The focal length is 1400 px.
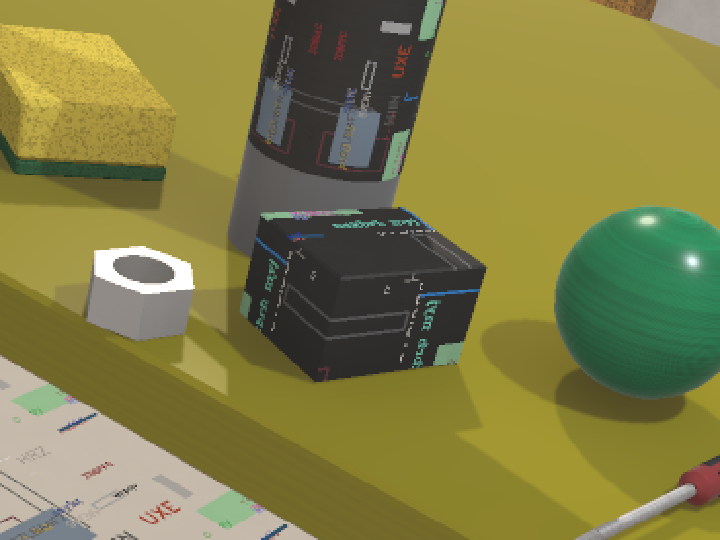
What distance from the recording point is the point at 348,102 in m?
0.494

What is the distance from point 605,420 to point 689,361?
3.5 cm

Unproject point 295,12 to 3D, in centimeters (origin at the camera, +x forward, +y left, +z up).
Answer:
(49.1, 2.2, 9.0)

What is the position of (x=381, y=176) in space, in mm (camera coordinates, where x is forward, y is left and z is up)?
(514, -8, 34)

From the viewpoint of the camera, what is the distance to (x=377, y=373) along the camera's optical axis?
18.20 inches

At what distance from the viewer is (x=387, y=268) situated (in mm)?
448

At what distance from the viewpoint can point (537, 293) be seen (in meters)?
0.559

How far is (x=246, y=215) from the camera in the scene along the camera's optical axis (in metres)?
0.524

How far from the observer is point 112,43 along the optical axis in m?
0.625

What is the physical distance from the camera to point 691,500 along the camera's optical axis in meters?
0.428

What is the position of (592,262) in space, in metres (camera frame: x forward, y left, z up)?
(0.468, -0.077, 0.003)

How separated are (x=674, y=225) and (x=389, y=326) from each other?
3.96 inches

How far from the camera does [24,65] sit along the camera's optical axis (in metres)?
0.570

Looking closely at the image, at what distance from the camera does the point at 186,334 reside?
0.458m
